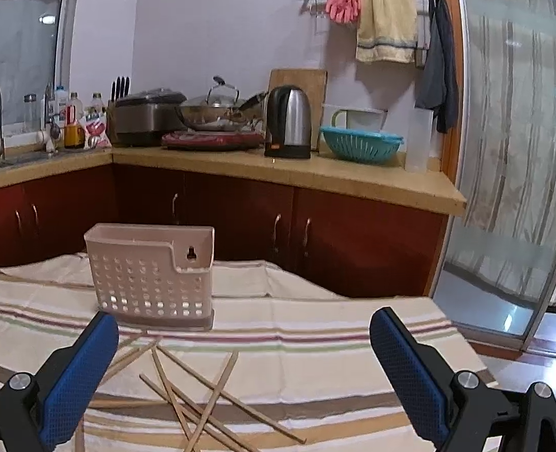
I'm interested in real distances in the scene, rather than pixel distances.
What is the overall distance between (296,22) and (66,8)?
125.7cm

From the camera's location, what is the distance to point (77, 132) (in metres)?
1.149

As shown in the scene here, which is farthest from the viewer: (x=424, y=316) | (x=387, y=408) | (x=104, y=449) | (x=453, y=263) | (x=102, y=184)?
(x=453, y=263)

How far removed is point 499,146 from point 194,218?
133.1 centimetres

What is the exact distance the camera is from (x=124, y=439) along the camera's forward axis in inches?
9.46

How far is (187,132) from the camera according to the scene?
3.494 feet

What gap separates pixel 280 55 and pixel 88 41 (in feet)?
3.451

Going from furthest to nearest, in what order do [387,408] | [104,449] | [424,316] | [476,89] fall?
[476,89] > [424,316] > [387,408] > [104,449]

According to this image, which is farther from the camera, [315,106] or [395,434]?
[315,106]

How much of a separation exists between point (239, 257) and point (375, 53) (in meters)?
0.866

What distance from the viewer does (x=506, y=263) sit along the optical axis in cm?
121.1

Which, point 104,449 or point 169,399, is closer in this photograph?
point 104,449

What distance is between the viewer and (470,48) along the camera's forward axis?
104.5cm

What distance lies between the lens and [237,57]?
1.298 m

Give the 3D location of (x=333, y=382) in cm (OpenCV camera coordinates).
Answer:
(7.5, 19.9, 36.1)

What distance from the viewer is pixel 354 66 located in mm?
1113

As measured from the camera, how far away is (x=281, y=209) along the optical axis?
2.592 ft

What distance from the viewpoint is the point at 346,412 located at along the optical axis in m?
0.313

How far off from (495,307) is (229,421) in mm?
1539

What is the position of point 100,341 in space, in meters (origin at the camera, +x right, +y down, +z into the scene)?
(-0.059, 0.039, 0.088)

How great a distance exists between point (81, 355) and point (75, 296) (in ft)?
1.652

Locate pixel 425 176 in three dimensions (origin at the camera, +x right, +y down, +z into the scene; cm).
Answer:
(44.7, -14.6, 85.9)
